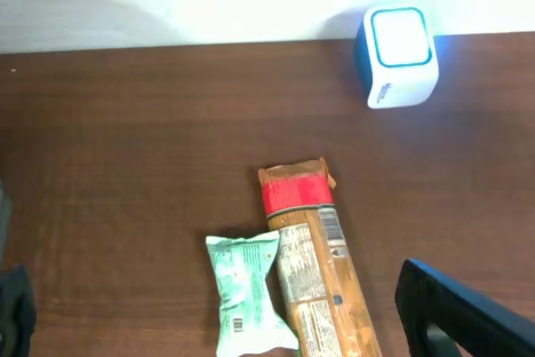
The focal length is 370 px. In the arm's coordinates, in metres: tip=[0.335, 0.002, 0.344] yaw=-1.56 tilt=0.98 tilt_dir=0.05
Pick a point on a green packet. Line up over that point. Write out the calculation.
Green packet: at (255, 332)
Where the gripper would land: (234, 347)
Gap right in the picture ≈ 0.022 m
Gap up in the picture ≈ 0.013 m
Picture right, in the arm's axes = (cos(yaw), sin(yaw)) = (cos(-1.56), sin(-1.56)) = (0.011, -1.000)
Picture up, in the arm's axes = (-sin(yaw), cos(yaw)) = (1.000, 0.011)
Move = gap right × picture right + gap up × picture up = 0.022 × (0.011, -1.000) + 0.013 × (1.000, 0.011) = (0.013, -0.022) m
New position = tip + move = (0.335, 0.002) + (0.013, -0.022) = (0.348, -0.020) m
Distance to move = √(0.013² + (-0.022)²) = 0.026 m
Lined up to begin with (within 0.02 m)? 0.026 ≥ 0.02, so no
